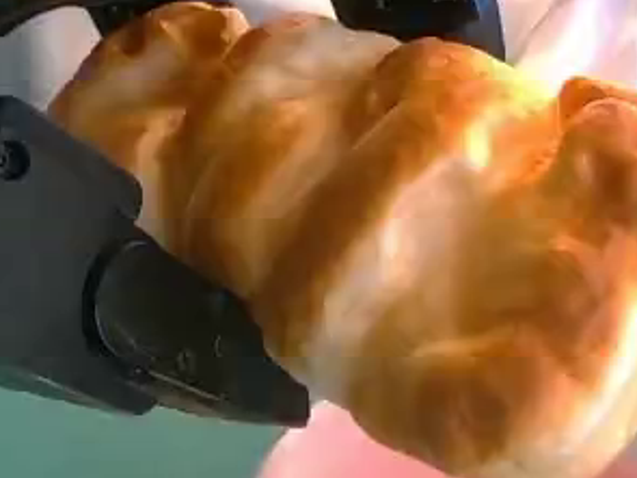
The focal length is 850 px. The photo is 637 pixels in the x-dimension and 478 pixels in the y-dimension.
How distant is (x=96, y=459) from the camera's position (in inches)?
16.54

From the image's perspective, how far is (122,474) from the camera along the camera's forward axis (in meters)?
0.416

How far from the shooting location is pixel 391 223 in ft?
0.317

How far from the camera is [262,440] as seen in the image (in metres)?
0.462

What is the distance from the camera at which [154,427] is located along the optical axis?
17.73 inches

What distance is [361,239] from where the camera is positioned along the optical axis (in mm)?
97

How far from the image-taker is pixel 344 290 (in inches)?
3.86
